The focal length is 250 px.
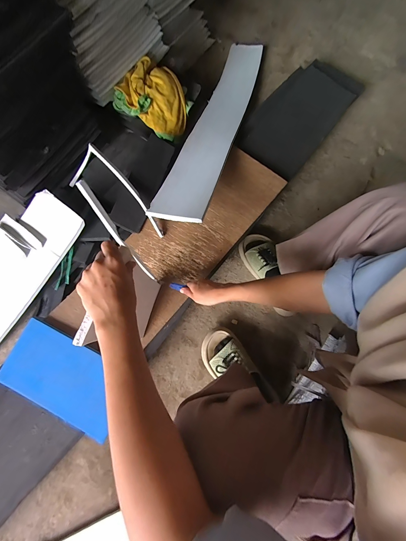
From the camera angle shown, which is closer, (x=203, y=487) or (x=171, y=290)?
(x=203, y=487)

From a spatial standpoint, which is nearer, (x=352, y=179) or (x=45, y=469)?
(x=45, y=469)

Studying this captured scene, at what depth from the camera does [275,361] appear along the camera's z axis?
649 mm

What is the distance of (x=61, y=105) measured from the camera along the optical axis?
593 millimetres

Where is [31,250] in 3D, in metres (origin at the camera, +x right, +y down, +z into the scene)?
(-0.421, -0.051, 0.627)

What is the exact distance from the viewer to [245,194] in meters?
0.675

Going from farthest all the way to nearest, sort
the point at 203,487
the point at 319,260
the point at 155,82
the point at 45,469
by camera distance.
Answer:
the point at 155,82, the point at 45,469, the point at 319,260, the point at 203,487

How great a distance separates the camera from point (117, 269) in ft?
1.062

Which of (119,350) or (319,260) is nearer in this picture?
(119,350)

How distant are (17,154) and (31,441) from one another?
631mm

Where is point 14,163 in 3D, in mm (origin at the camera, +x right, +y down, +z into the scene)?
(-429, -246, 577)

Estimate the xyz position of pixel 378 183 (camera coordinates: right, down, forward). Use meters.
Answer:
(0.594, -0.296, 0.801)

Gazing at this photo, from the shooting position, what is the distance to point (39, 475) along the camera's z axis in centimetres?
53.2

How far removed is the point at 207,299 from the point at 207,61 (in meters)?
0.925

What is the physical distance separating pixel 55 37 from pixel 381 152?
3.210 feet

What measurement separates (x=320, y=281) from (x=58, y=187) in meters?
0.714

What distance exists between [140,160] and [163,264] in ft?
1.039

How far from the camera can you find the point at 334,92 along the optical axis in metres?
0.825

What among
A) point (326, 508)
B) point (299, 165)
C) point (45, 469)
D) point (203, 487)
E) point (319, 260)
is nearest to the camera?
point (203, 487)

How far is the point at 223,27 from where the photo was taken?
98.8 centimetres

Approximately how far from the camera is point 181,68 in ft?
2.499

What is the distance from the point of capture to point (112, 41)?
618mm

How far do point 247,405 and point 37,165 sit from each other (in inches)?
28.04
